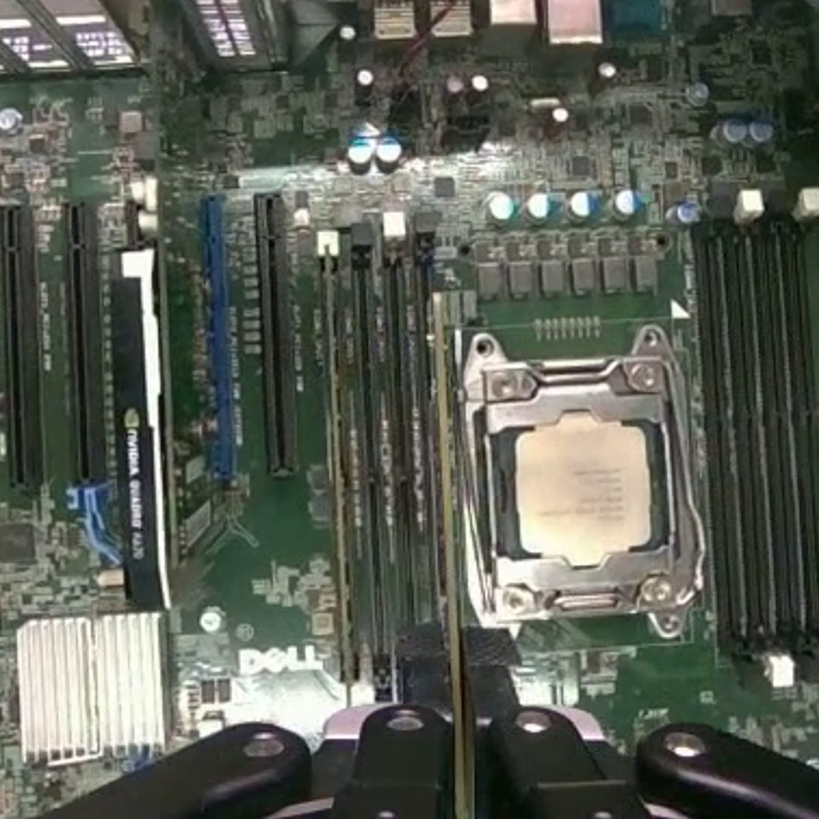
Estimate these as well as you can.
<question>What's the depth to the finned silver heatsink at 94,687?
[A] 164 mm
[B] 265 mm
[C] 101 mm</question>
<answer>B</answer>
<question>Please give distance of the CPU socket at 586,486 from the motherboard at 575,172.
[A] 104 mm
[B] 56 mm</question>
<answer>A</answer>
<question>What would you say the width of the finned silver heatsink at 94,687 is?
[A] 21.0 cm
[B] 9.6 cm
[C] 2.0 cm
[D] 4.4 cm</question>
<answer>D</answer>
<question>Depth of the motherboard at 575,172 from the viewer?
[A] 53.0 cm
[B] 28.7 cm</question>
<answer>B</answer>
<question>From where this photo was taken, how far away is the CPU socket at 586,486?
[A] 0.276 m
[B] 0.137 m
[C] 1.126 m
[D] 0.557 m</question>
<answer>A</answer>
